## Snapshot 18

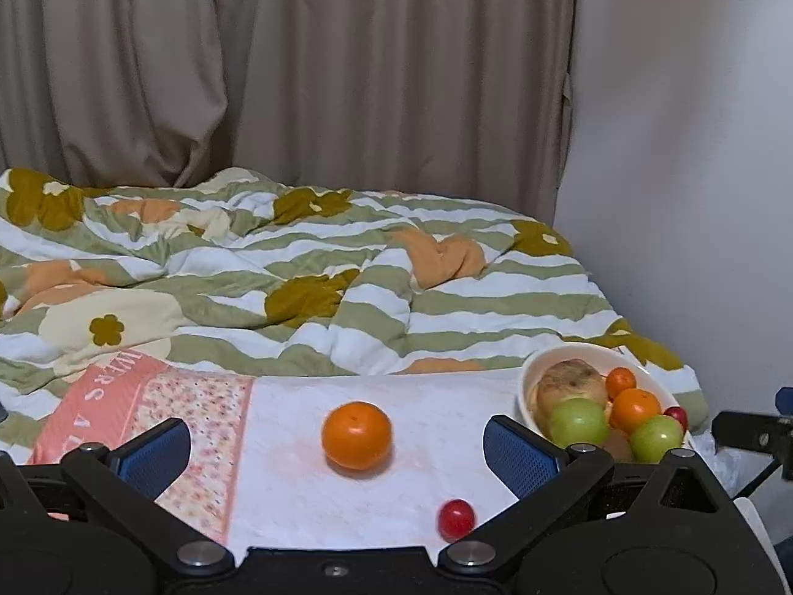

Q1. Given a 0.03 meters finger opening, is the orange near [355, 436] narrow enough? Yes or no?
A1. no

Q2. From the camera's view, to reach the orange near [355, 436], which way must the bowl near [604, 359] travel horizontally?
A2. left

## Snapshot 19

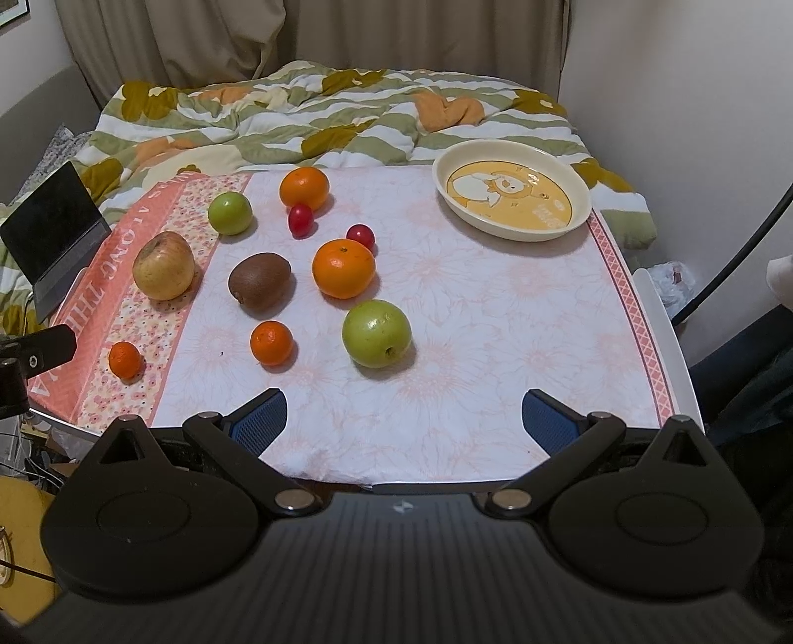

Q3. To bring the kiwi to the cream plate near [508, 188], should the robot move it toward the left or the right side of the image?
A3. right

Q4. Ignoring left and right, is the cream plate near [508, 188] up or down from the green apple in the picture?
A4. up

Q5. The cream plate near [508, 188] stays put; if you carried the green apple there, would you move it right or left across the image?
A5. right

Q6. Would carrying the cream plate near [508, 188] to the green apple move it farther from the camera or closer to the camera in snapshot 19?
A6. closer

